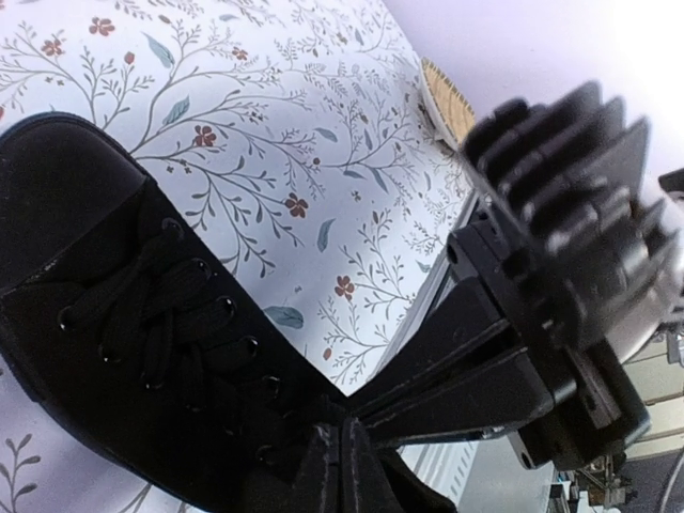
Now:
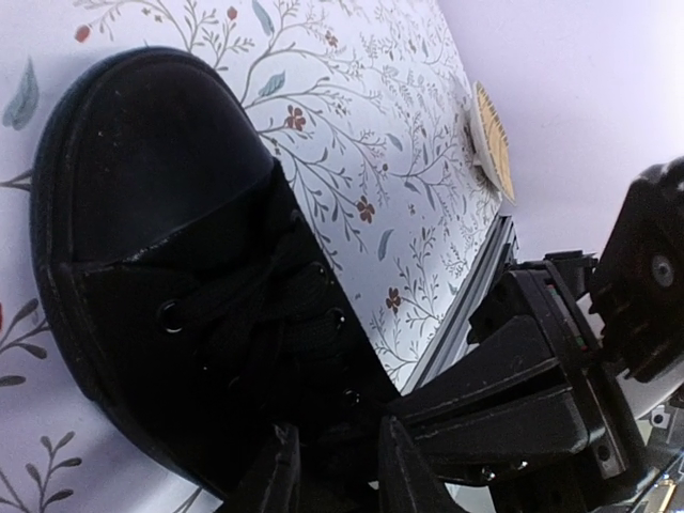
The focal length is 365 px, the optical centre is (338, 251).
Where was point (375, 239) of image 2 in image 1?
[312, 232]
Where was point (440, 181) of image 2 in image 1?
[392, 162]
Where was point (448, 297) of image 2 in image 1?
[418, 276]
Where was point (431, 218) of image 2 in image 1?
[383, 201]
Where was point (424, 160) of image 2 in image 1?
[368, 146]
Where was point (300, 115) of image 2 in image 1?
[210, 132]
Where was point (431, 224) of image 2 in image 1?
[384, 207]
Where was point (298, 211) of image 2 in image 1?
[174, 218]
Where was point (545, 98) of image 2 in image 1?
[501, 59]
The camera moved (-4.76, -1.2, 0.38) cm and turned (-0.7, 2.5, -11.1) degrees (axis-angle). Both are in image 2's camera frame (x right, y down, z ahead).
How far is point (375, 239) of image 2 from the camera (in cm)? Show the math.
Match in image 1: (312, 232)
Lens distortion: small
Without the rotation = (312, 232) rotated by (0.7, -2.5, 11.1) degrees = (301, 221)
Shift in x = 301 - 375 = -74 px
Pixels from centre = 301 - 338 = -37 px
Depth = (focal length * move right - pixels from centre * move ahead) / shift = (365 * (-4.76) - (-37) * 0.38) / (-74) = (-1737.4 - (-14.06)) / (-74) = -1723.34 / (-74) = 23.3 cm
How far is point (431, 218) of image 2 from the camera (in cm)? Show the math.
Match in image 1: (383, 201)
Lens distortion: small
Without the rotation = (383, 201) rotated by (0.7, -2.5, 11.1) degrees = (376, 205)
Shift in x = 376 - 431 = -55 px
Pixels from centre = 376 - 338 = 38 px
Depth = (focal length * move right - pixels from centre * move ahead) / shift = (365 * (-4.76) - 38 * 0.38) / (-55) = (-1737.4 - 14.44) / (-55) = -1751.84 / (-55) = 31.9 cm
